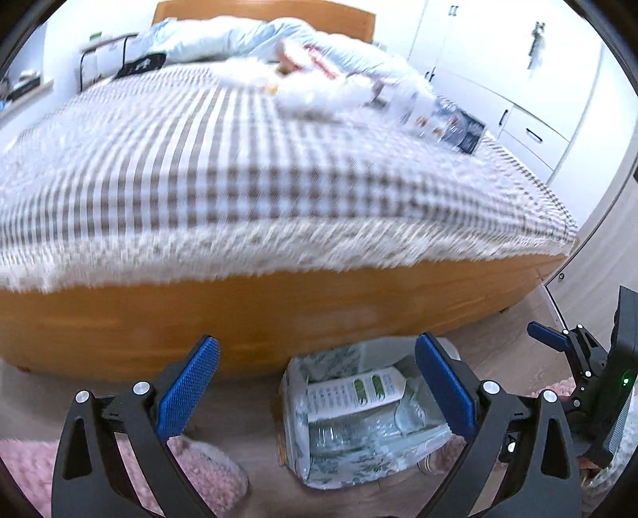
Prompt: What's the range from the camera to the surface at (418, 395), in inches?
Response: 15.3in

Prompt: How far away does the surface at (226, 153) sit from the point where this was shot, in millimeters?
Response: 131mm

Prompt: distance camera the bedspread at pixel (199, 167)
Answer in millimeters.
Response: 125mm

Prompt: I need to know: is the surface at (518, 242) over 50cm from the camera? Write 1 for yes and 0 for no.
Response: 0

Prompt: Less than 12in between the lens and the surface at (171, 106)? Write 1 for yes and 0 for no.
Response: 1

